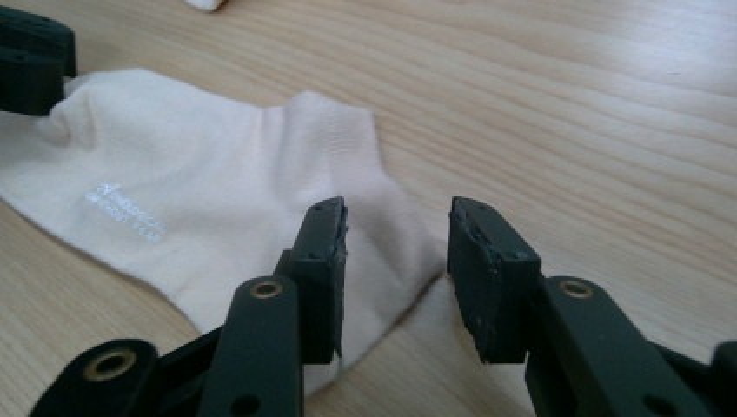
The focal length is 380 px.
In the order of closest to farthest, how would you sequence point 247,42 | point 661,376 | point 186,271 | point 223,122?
point 661,376, point 186,271, point 223,122, point 247,42

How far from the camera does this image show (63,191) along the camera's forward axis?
146mm

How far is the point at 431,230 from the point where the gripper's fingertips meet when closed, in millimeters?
13

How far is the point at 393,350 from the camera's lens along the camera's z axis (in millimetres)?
104

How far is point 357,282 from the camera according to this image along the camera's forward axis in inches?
4.49

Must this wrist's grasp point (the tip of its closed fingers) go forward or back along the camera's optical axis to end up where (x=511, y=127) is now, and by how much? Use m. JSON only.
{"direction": "forward", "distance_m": 0.021}

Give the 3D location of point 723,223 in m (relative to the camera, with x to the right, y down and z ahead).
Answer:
(0.102, 0.004, 0.108)

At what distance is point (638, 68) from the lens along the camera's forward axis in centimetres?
13.8

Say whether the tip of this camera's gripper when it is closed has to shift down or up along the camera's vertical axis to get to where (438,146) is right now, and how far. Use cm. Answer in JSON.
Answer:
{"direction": "up", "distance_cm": 2.8}

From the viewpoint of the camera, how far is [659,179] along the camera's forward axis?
11.7 cm

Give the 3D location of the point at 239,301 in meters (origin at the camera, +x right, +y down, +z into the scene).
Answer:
(-0.022, 0.016, 0.063)

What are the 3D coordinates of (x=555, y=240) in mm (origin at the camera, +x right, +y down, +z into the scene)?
(56, 10, 112)

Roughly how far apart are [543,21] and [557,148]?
0.214 ft

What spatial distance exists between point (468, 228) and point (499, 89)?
0.082m

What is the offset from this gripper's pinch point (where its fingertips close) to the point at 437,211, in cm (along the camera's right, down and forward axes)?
(1.4, -0.6, 1.0)

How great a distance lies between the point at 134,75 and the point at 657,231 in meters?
0.207

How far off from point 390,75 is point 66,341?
146 mm

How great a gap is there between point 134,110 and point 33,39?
54 millimetres

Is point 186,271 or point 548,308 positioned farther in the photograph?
point 186,271

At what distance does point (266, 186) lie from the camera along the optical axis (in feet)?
0.409

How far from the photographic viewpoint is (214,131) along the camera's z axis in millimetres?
146

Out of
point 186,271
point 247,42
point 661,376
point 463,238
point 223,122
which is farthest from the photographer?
point 247,42

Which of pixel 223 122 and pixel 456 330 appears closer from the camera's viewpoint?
pixel 456 330

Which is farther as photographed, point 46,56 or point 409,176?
point 46,56

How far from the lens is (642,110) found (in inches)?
5.09

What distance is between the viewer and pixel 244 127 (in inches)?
5.77
